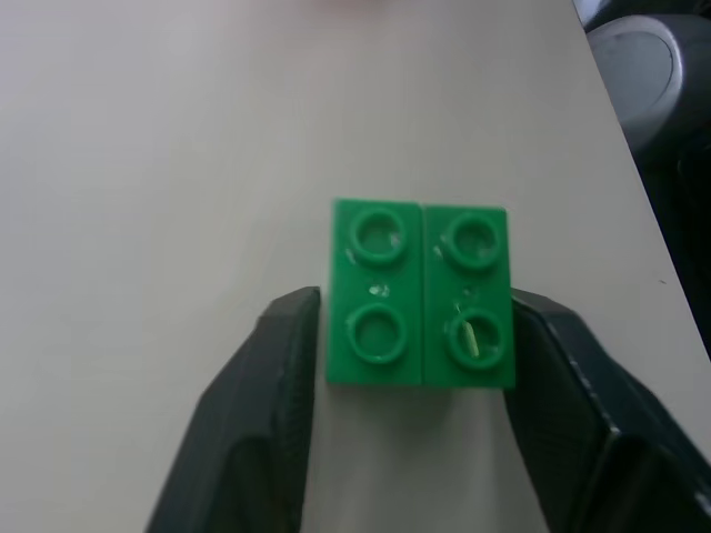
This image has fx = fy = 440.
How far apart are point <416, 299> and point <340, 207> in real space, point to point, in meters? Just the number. 0.023
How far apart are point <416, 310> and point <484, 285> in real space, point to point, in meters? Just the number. 0.014
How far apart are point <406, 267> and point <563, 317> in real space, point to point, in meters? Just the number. 0.029
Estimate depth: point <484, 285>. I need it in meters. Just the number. 0.081
